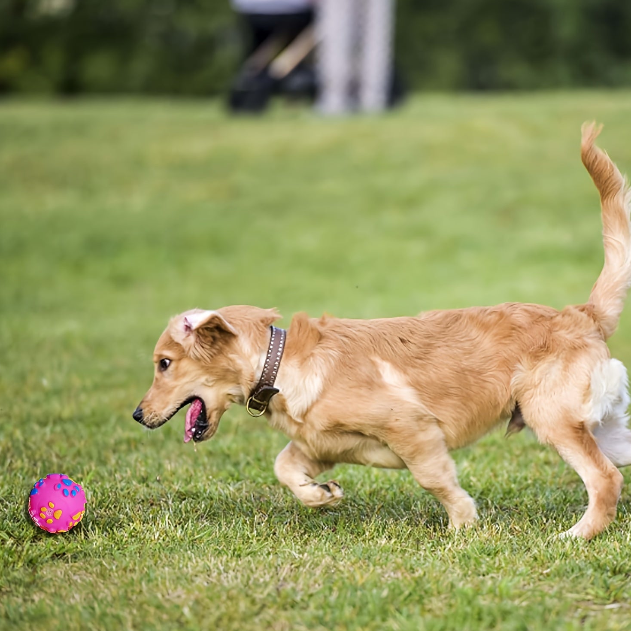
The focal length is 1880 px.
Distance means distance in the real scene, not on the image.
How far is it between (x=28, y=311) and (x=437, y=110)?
76.7 feet

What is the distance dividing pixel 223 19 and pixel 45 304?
47306 millimetres

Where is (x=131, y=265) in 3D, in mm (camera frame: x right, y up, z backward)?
(-3185, 856, -32405)

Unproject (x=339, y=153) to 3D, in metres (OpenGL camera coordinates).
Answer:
(0.53, 3.62, -41.96)

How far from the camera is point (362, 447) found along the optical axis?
31.5 ft

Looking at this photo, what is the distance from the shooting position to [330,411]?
366 inches

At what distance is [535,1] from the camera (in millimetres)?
69924

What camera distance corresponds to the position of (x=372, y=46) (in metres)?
44.3

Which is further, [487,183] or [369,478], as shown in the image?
[487,183]

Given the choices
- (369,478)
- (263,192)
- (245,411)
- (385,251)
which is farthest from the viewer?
(263,192)

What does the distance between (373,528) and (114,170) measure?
107 ft

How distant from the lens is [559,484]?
38.0ft

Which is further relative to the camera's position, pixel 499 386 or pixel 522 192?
pixel 522 192

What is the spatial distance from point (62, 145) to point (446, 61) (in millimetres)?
29727

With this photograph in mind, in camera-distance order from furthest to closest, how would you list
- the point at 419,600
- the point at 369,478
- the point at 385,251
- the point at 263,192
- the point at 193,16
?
the point at 193,16 > the point at 263,192 > the point at 385,251 > the point at 369,478 > the point at 419,600

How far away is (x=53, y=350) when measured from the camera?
2042 cm

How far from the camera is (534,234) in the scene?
111 feet

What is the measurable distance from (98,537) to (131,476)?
7.95 ft

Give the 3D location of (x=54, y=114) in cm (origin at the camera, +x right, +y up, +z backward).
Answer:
(-703, 540, -5046)

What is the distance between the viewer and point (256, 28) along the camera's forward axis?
49460 mm

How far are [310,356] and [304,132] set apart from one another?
3418 centimetres

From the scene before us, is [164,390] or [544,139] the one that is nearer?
[164,390]

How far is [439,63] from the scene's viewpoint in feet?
233
